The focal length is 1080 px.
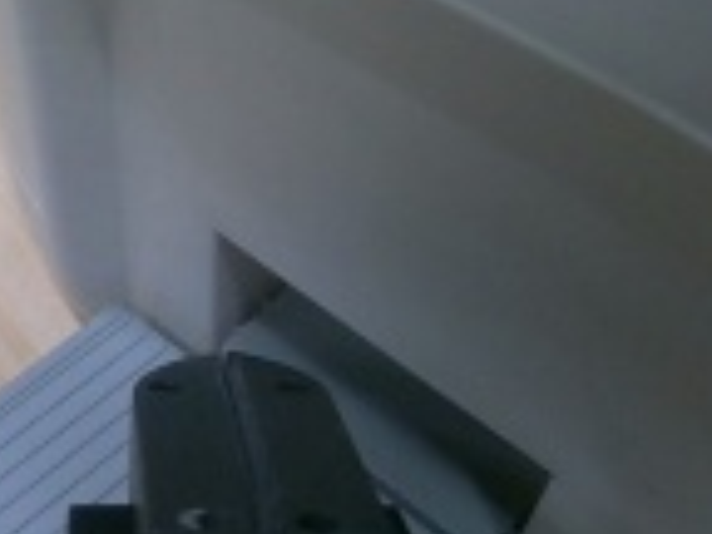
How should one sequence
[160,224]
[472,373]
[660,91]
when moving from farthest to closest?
[160,224]
[472,373]
[660,91]

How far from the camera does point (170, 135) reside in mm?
102

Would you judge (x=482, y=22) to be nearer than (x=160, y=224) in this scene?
Yes

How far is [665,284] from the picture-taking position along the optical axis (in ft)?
0.223

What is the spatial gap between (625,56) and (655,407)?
0.087ft

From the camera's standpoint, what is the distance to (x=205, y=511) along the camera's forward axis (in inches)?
2.99

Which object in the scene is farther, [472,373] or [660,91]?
[472,373]

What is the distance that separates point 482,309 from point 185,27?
0.105ft

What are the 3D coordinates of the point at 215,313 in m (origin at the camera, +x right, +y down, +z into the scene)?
(-0.014, 0.004, 0.103)

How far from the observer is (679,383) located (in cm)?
7.2

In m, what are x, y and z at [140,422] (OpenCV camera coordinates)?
(-0.018, 0.013, 0.087)

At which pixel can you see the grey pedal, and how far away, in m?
(56, 452), 0.113 m

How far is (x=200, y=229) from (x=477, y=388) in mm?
40

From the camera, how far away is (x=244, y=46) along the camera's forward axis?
0.083m

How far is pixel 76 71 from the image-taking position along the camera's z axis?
0.338 feet

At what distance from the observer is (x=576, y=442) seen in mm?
84

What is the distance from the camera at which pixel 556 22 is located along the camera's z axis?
0.060m

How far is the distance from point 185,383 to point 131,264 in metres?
0.021
